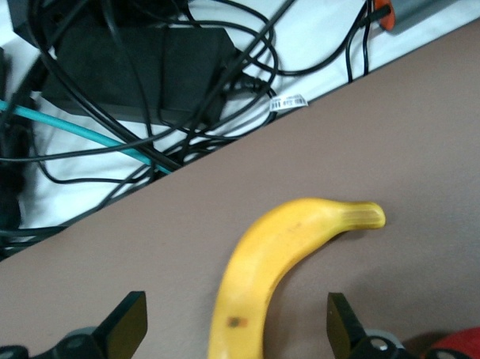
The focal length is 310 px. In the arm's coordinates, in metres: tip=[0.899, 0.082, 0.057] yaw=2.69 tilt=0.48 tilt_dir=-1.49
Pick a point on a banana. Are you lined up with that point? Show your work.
Banana: at (299, 225)
Going straight down, the gripper lands at: (246, 307)
Offset right in the picture ≈ 0.035 m
Offset up in the picture ≈ 0.048 m
Picture right, in the arm's axes = (cos(yaw), sin(yaw)) = (cos(2.69), sin(2.69)) = (-0.900, 0.436)
Picture up, in the arm's axes = (-sin(yaw), cos(yaw)) = (-0.436, -0.900)
Move = offset right × picture right + offset up × picture up = 0.035 × (-0.900, 0.436) + 0.048 × (-0.436, -0.900) = (-0.052, -0.028) m
New position = tip + move = (0.899, 0.082) + (-0.052, -0.028) = (0.847, 0.054) m
Length of the move = √((-0.052)² + (-0.028)²) = 0.059 m
Lined up (within 0.02 m)? 0.059 ≥ 0.02, so no
